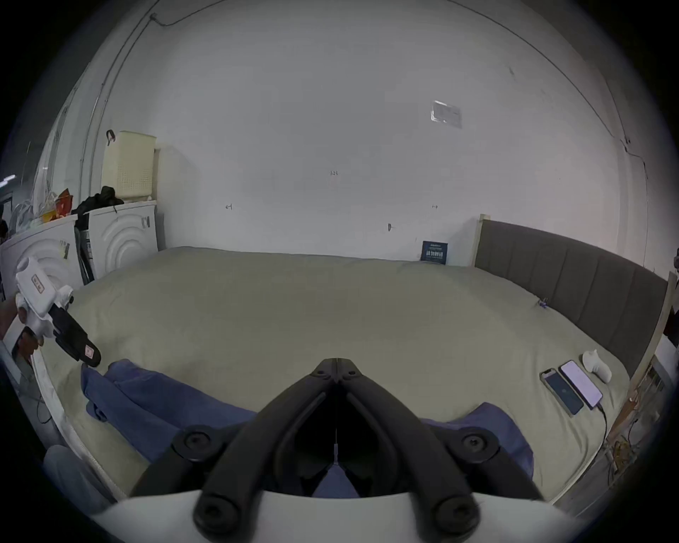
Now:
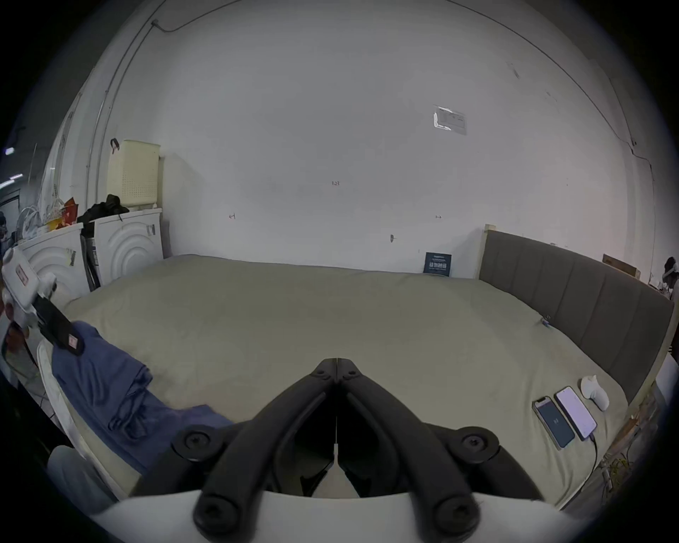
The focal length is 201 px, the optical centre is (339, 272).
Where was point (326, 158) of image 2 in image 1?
[324, 148]
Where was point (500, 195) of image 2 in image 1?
[494, 187]
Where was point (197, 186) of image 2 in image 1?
[193, 178]
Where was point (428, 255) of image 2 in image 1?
[424, 243]
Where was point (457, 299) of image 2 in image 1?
[456, 284]
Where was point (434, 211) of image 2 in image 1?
[430, 201]
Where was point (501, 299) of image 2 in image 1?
[498, 285]
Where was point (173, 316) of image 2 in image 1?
[173, 303]
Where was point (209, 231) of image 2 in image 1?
[205, 222]
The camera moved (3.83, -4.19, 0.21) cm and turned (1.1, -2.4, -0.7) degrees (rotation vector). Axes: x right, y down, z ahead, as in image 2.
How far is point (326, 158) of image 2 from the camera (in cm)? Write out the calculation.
In image 1: (324, 148)
Lens distortion: too large to triangulate
Depth ≈ 100.4 cm
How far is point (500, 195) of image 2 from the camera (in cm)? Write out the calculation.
In image 1: (494, 187)
Lens distortion: too large to triangulate
Depth ≈ 98.1 cm
